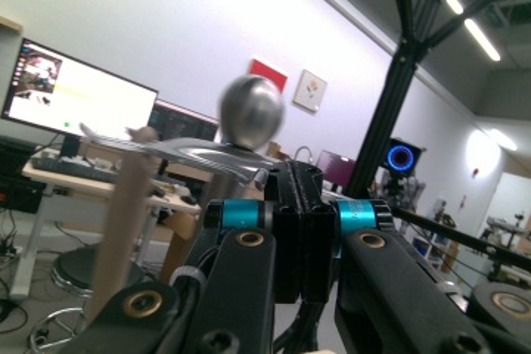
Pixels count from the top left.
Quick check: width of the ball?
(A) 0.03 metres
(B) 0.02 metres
(A)
